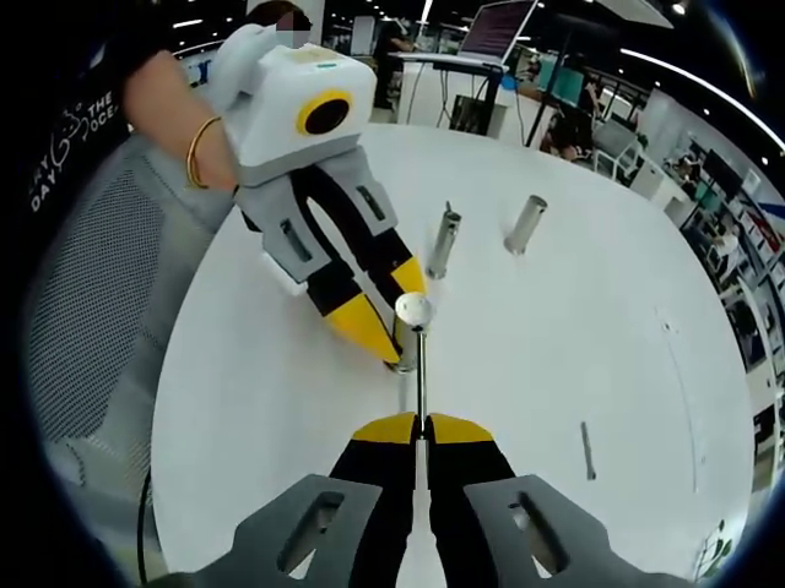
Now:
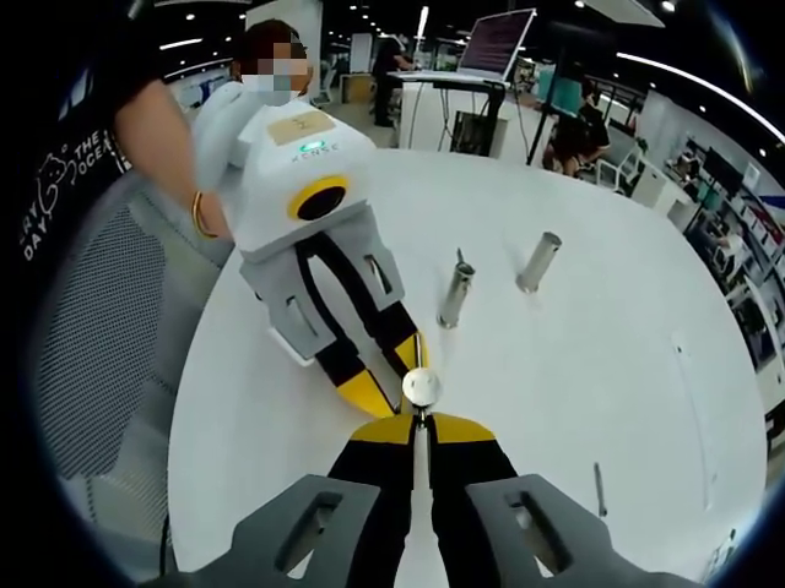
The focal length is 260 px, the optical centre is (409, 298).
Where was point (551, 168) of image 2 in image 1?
[547, 152]
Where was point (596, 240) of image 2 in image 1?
[586, 216]
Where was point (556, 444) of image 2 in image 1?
[542, 397]
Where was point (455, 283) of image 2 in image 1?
[443, 234]
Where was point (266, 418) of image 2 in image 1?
[254, 359]
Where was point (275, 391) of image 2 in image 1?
[264, 333]
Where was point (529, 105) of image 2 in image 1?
[530, 95]
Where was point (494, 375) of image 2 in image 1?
[480, 324]
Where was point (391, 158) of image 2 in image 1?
[389, 131]
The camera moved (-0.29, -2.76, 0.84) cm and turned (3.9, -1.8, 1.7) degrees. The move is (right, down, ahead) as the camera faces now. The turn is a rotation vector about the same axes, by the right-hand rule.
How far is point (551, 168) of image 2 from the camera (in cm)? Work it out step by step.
Match in image 1: (547, 152)
Lens distortion: too large to triangulate
Depth by eye ≈ 177.7 cm
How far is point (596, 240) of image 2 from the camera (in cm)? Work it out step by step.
Match in image 1: (586, 216)
Lens distortion: too large to triangulate
Depth by eye ≈ 33.4 cm
